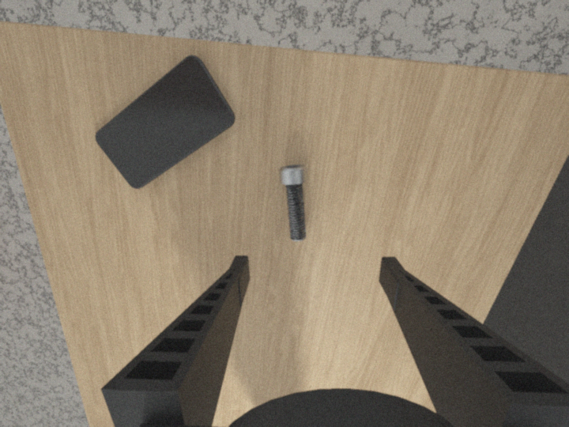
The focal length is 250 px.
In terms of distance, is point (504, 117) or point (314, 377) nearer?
point (504, 117)

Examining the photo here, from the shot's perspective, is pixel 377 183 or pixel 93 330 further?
pixel 93 330

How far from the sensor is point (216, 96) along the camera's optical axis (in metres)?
0.26

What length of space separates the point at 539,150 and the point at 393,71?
0.548 ft

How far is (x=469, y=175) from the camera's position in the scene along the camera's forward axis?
0.27m

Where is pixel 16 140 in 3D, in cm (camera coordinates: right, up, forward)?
(-33.7, 9.2, 31.5)

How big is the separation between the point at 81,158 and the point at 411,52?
114.6 cm

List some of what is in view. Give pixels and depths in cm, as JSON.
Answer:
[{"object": "phone", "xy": [166, 123], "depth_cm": 27.7}, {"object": "bolt", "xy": [295, 198], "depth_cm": 27.3}]

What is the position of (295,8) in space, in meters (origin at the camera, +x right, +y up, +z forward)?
(0.044, 0.796, 0.971)

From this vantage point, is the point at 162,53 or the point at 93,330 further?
the point at 93,330

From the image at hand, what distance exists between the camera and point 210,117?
0.27 meters

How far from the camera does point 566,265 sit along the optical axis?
46.8cm

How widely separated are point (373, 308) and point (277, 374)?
0.644 ft

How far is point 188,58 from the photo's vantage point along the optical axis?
252 mm

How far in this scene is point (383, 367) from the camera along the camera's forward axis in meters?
0.37

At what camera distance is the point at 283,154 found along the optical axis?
0.925 ft

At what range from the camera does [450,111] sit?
248 mm

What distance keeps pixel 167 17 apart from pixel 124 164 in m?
1.09
